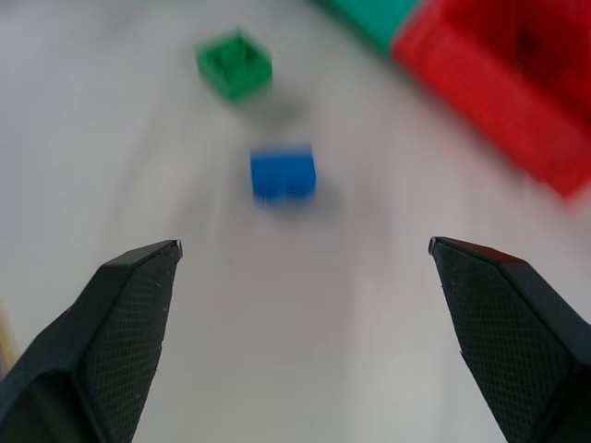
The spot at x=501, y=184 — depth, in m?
0.201
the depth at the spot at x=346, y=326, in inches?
6.5
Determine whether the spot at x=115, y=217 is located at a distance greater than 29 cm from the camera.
No
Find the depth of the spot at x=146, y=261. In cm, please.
7.9
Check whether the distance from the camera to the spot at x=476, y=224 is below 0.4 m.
Yes
